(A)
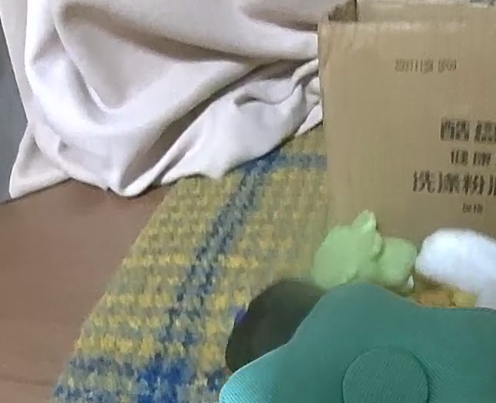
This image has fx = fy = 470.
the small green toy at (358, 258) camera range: 25.3 centimeters
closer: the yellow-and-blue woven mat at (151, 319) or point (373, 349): point (373, 349)
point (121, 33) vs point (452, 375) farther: point (121, 33)
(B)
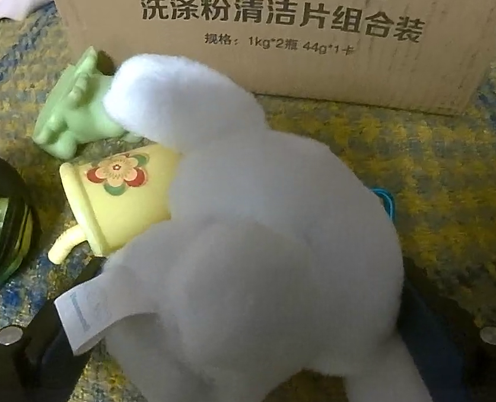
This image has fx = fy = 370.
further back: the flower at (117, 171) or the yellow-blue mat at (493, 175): the yellow-blue mat
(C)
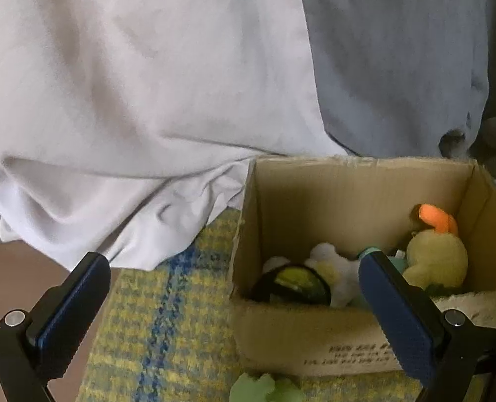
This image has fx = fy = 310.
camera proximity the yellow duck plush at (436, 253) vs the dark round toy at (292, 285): the dark round toy
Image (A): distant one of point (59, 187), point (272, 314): point (59, 187)
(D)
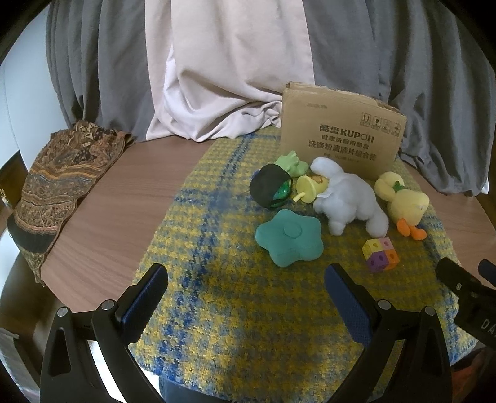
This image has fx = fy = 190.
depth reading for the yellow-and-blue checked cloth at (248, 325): 16.2 centimeters
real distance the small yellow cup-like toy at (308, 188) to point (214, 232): 14.7 centimeters
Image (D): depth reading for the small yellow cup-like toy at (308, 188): 26.7 centimeters
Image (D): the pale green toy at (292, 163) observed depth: 30.6 centimeters
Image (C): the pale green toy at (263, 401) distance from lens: 21.3 centimeters
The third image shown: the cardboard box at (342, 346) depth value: 19.0 centimeters
